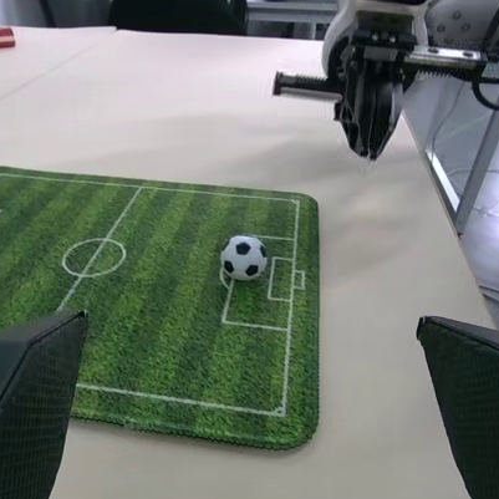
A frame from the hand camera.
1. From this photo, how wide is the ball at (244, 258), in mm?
~22 millimetres
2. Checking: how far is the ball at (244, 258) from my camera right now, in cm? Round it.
~24 centimetres
